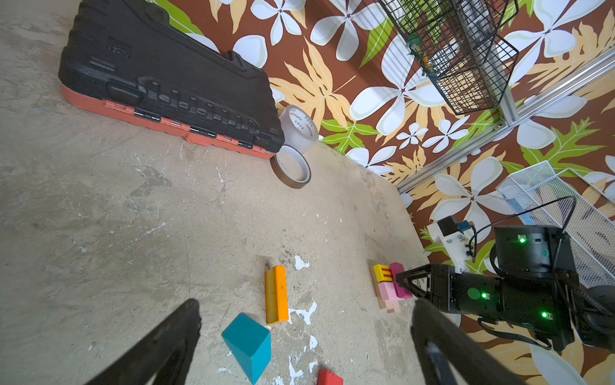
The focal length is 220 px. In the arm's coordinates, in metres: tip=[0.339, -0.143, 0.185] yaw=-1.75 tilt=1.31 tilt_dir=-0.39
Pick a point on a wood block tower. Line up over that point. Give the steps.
Wood block tower: at (388, 286)
Where the gripper would land: (178, 365)
Offset right in the picture ≈ 0.319 m
Offset up in the picture ≈ 0.133 m
Picture right, in the arm's axes = (cos(yaw), sin(yaw)) = (cos(-1.75), sin(-1.75)) = (-0.178, -0.984)
Picture up, in the arm's axes = (-sin(yaw), cos(yaw)) = (0.984, -0.178)
Move = offset right * picture right + offset up * picture up = 0.319 * (-0.178, -0.984) + 0.133 * (0.984, -0.178) = (0.074, -0.338) m
Target = tip + move = (0.339, -0.143) + (0.074, -0.338) = (0.413, -0.481) m
Length of the move = sqrt(0.074^2 + (-0.338)^2) = 0.346 m
Lined up already (within 0.02 m)? 0.346 >= 0.02, so no
